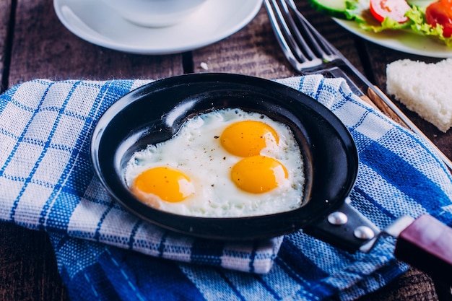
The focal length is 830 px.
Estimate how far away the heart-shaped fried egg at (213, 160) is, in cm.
52.2
